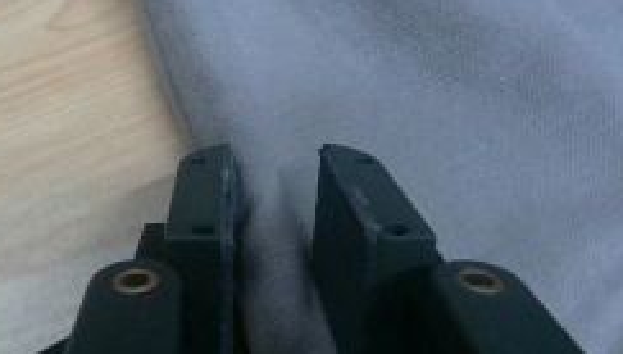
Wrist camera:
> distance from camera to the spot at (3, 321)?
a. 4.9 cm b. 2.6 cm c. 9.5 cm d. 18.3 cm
c
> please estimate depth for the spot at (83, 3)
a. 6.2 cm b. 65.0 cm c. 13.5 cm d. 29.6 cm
c
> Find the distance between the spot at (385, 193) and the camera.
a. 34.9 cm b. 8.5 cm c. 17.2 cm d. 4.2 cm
b
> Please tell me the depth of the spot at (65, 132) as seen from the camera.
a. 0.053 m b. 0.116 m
b
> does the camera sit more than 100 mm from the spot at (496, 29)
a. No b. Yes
b
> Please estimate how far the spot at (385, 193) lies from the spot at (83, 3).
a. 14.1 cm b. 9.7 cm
b
